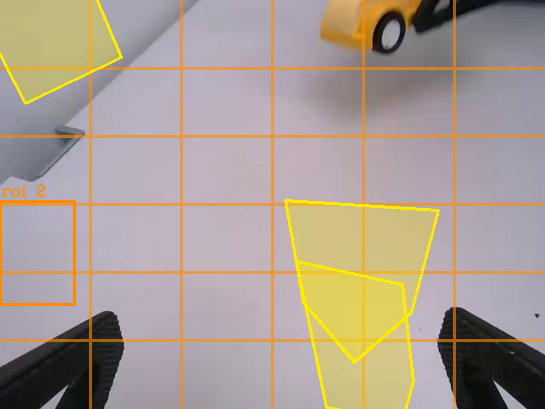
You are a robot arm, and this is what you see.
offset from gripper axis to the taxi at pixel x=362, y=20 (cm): right: 5.4, up: 8.7
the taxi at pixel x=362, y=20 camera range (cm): 21.6
